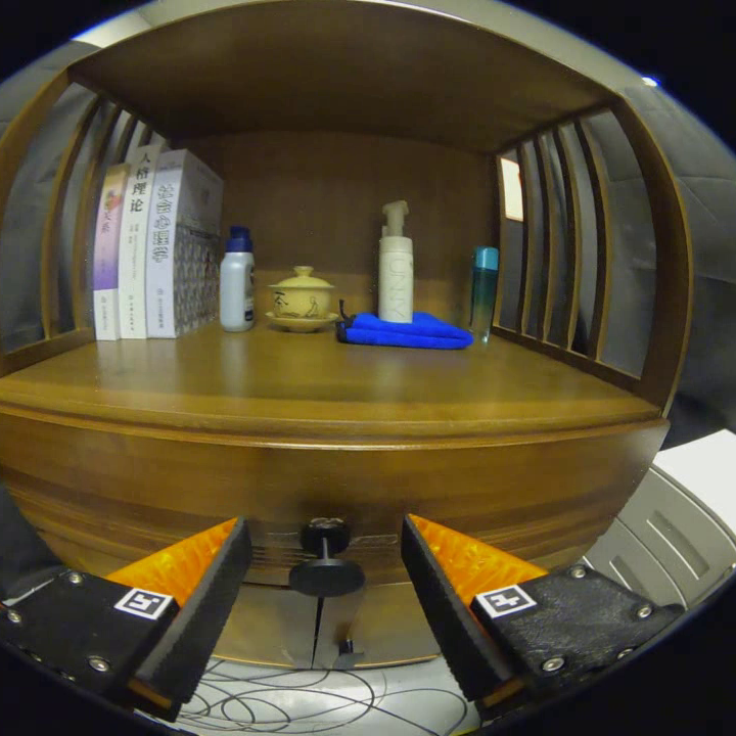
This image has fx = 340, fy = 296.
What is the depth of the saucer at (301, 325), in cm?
38.9
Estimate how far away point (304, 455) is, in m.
0.147
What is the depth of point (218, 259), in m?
0.440
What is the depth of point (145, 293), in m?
0.306
